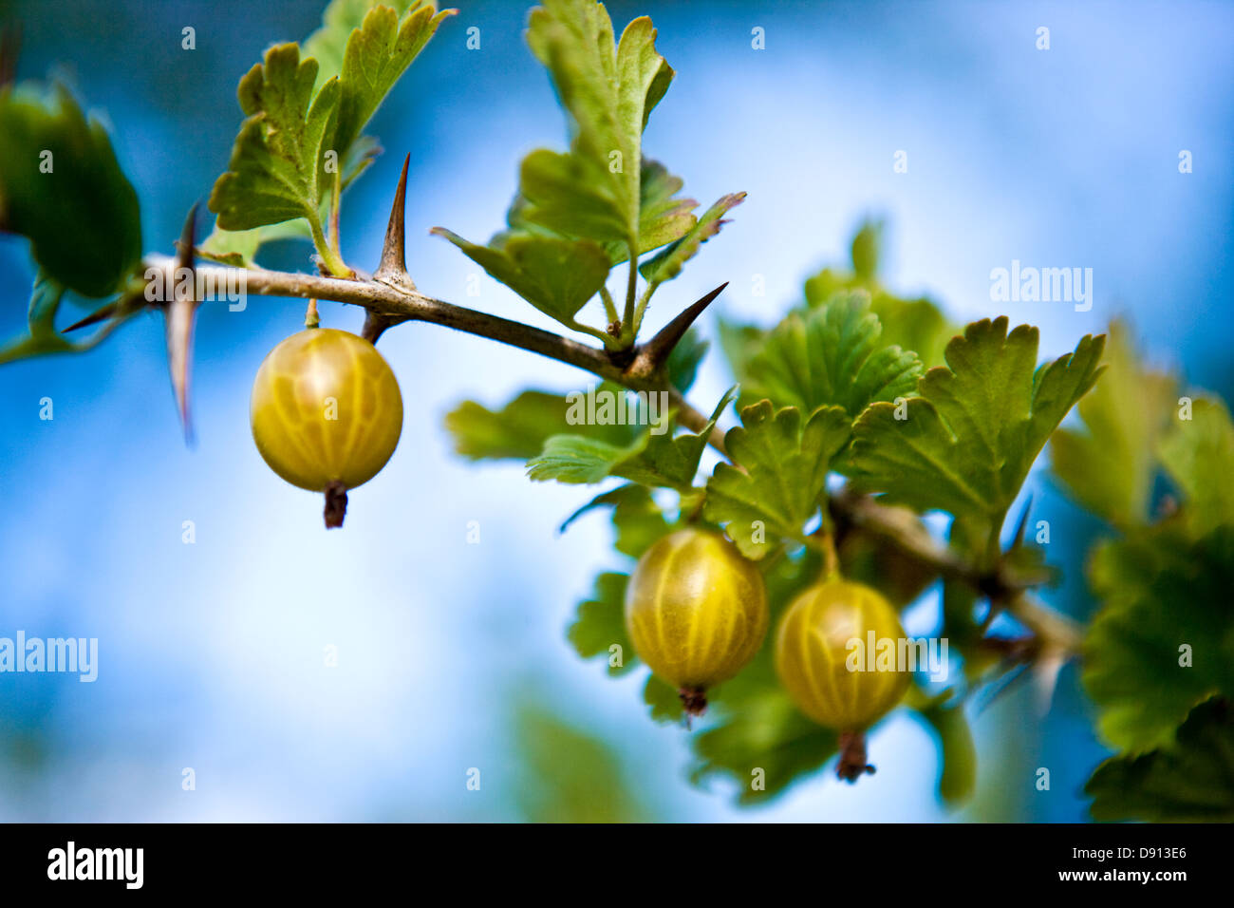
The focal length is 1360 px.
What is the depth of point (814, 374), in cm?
15.3
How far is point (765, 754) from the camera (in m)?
0.179
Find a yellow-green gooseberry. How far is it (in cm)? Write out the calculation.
Location: (326, 414)
Edge pixels: (316, 328), (338, 525)
Size in the image = √((338 − 316)² + (525 − 328)²) = 198 px
Physical size ≈ 1.9 cm
Depth = focal length × physical size ÷ size in the image = 1360 × 1.9 ÷ 198 = 13.1 cm
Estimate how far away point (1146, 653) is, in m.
0.161
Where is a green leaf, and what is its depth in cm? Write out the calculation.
Location: (971, 423)
Edge pixels: (868, 489), (1102, 336)
Size in the image = √((1102 − 868)² + (489 − 336)²) = 280 px
Physical size ≈ 3.0 cm
Depth = focal length × physical size ÷ size in the image = 1360 × 3.0 ÷ 280 = 14.6 cm
